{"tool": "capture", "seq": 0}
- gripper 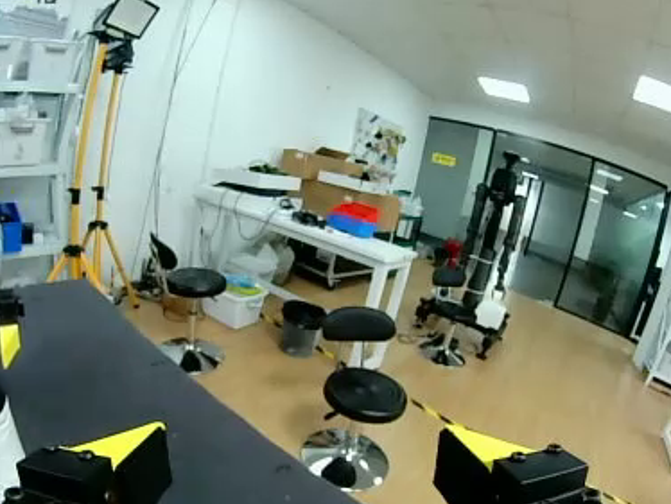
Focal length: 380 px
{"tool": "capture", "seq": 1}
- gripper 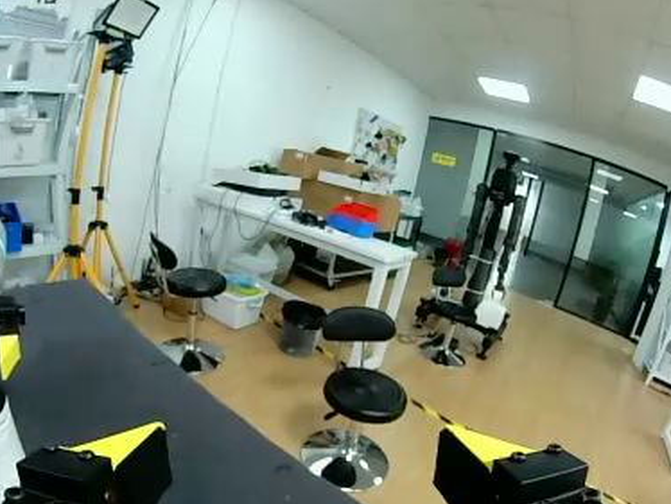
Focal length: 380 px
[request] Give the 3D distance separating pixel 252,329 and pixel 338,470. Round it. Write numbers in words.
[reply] One hundred twenty-eight centimetres.
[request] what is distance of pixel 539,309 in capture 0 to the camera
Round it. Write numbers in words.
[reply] Four hundred thirty-five centimetres.
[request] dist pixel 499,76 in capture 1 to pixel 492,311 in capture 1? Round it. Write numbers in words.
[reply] Two hundred fifty-six centimetres.
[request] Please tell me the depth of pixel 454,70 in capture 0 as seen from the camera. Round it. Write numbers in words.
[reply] Three hundred eighty-five centimetres.
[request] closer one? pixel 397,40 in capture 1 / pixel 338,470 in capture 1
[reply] Pixel 338,470 in capture 1.
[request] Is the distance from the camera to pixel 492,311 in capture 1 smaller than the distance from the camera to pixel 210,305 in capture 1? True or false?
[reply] False.
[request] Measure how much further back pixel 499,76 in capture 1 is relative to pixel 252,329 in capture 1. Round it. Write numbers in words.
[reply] One hundred fifteen centimetres.
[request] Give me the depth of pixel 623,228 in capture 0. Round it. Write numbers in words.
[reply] Four hundred three centimetres.
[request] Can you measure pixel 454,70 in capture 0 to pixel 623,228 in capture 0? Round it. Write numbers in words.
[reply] Three hundred two centimetres.
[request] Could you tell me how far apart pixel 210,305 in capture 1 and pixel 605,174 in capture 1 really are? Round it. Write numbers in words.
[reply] Five hundred seven centimetres.
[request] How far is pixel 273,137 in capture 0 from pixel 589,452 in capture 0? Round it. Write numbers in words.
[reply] Three hundred thirty-nine centimetres.
